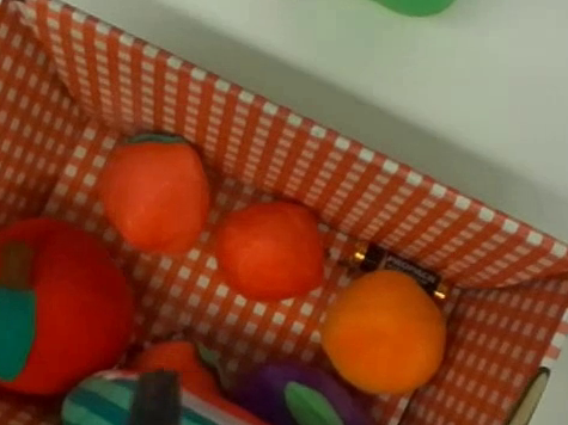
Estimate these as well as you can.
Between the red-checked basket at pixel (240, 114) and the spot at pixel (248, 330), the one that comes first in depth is the red-checked basket at pixel (240, 114).
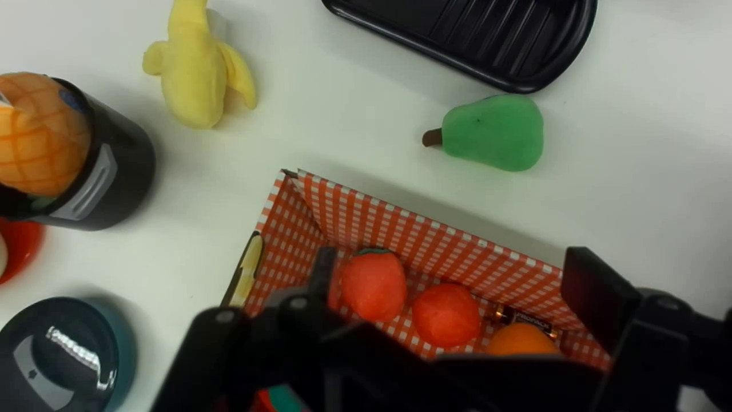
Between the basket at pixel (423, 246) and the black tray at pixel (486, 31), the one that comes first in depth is the basket.
